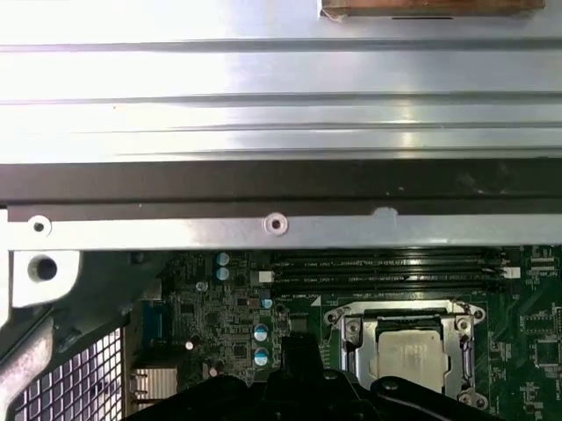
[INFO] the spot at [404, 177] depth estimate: 7.2 centimetres
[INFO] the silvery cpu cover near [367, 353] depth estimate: 21.3 centimetres
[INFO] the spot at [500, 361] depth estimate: 22.0 centimetres
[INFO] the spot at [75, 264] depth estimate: 7.5 centimetres
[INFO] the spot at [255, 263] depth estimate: 21.9 centimetres
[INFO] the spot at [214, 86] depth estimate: 24.8 centimetres
